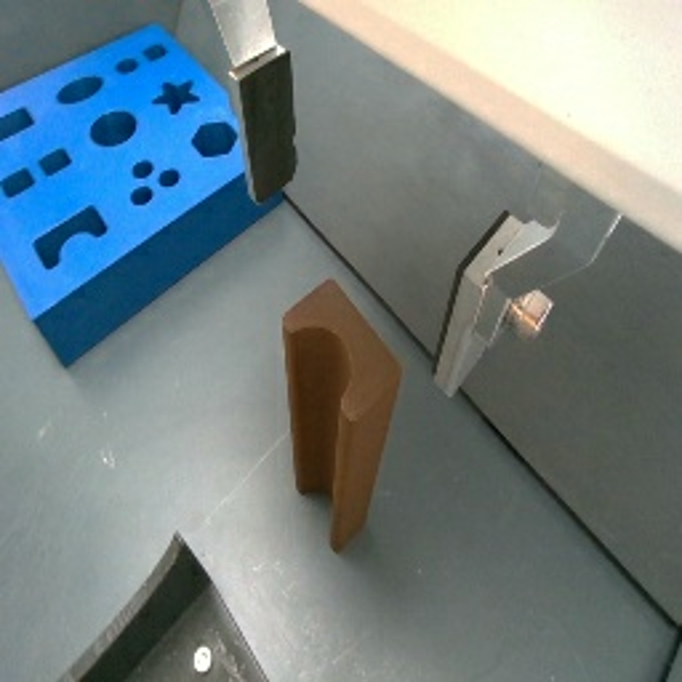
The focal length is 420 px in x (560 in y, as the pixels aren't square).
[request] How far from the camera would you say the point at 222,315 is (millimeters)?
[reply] 363
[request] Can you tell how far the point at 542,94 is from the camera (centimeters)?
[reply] 6.9
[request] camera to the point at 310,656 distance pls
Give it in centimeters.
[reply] 25.4
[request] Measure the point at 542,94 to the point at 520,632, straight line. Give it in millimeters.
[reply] 272
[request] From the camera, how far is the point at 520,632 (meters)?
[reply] 0.263
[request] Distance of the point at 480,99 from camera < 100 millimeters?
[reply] yep
